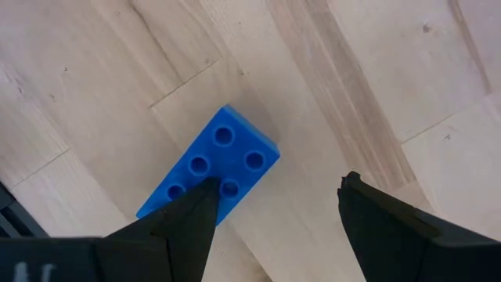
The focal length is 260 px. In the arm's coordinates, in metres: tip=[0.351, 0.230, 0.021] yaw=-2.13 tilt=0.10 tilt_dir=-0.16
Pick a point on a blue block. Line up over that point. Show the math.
Blue block: pixel (232, 153)
Where the gripper would land: (275, 172)
Gap right in the image ≈ -0.019 m
Gap up in the image ≈ 0.015 m
Image right, in the arm's axes = (cos(yaw), sin(yaw)) = (cos(-2.13), sin(-2.13)) = (-0.531, -0.848)
Image up, in the arm's axes = (-sin(yaw), cos(yaw)) = (0.848, -0.531)
Move = gap right × image right + gap up × image up = -0.019 × (-0.531, -0.848) + 0.015 × (0.848, -0.531) = (0.023, 0.008) m
Goal = tip + move = (0.351, 0.230) + (0.023, 0.008) = (0.374, 0.238) m
Distance to move = √(0.023² + 0.008²) = 0.024 m
Already lined up (within 0.02 m)? 0.024 ≥ 0.02, so no
